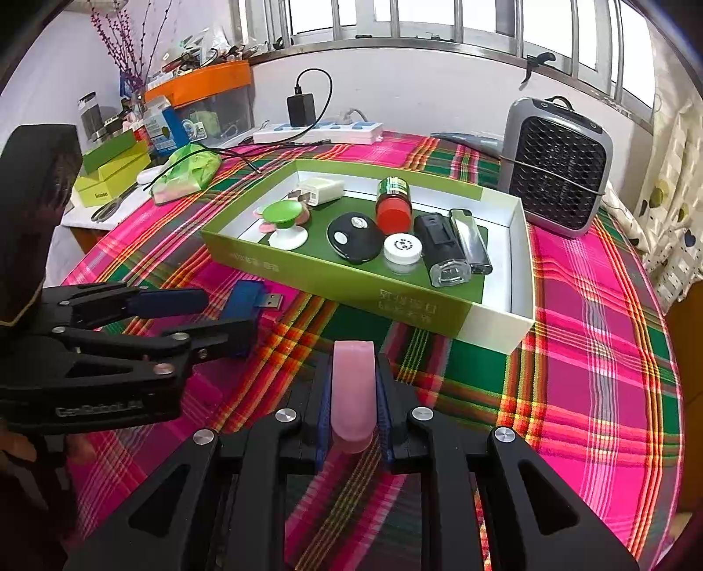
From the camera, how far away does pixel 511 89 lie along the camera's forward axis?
374 millimetres

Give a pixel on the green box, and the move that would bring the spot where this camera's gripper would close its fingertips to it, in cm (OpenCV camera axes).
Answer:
[333, 276], offset (-1.1, -4.7, 2.8)

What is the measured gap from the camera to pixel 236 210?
0.219 m

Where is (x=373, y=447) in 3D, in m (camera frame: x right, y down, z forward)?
(0.011, 0.074, 0.115)

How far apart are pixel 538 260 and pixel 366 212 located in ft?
0.538

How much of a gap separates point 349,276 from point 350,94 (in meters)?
0.591

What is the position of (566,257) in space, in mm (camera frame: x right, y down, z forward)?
(210, -37, 198)

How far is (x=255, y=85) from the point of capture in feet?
1.768

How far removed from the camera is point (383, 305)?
15.7 cm

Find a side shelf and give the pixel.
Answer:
(81, 216)

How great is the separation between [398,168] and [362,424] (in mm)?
325

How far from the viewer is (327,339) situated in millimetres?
158

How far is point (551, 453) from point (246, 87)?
0.852m

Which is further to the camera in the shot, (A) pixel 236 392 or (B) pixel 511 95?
(B) pixel 511 95

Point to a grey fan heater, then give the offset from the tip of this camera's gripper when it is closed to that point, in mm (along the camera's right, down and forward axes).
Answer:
[557,167], offset (191, -154, 44)

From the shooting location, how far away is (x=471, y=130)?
483mm

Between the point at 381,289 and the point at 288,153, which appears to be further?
the point at 288,153

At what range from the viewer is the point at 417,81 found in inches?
17.52

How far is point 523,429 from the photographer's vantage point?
10.9 cm

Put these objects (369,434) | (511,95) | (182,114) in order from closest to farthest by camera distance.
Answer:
(369,434), (511,95), (182,114)
